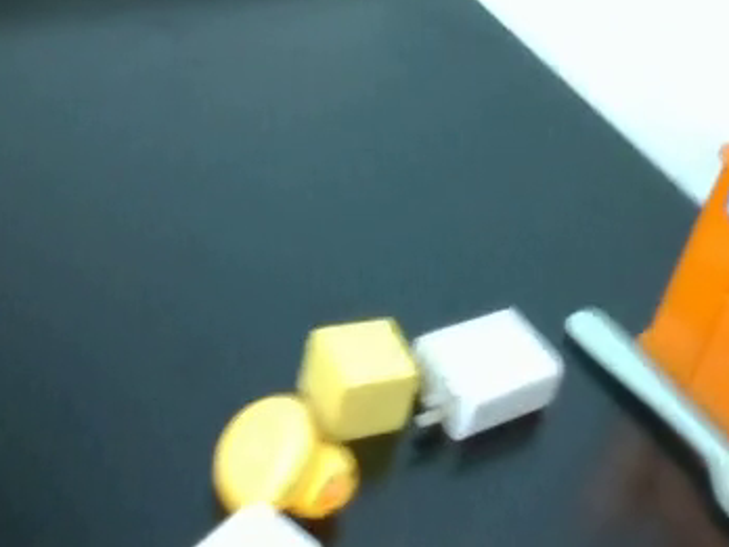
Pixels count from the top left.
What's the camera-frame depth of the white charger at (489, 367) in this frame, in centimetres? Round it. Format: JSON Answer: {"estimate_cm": 57}
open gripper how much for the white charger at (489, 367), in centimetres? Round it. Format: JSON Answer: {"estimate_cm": 7}
